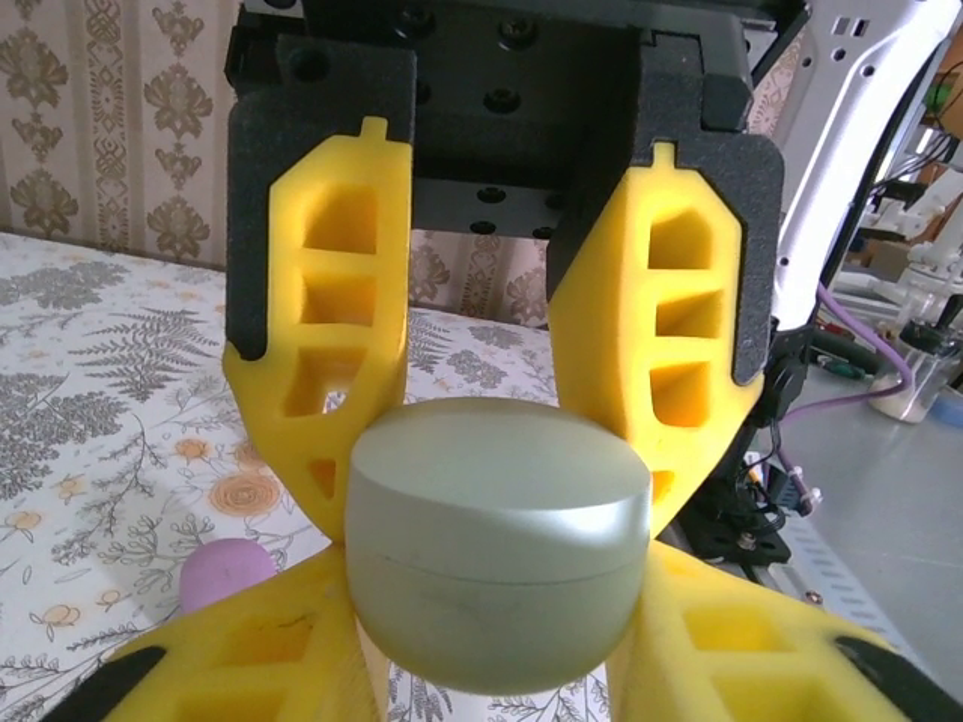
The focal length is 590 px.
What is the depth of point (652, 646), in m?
0.06
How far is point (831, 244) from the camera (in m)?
0.37
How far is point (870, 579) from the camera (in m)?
0.41
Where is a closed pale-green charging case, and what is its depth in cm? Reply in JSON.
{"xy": [497, 542], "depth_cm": 6.3}
